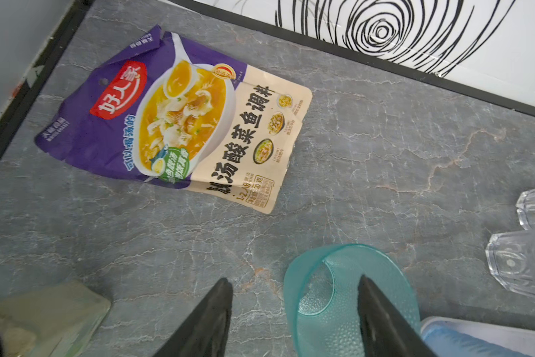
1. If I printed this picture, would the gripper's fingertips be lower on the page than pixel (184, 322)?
No
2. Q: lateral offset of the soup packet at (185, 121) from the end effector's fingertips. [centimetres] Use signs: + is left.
11.7
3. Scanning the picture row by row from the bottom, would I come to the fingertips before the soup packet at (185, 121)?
Yes
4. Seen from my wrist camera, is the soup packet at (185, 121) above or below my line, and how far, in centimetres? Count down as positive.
-1.2
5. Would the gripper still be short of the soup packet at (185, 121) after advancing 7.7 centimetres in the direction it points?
Yes
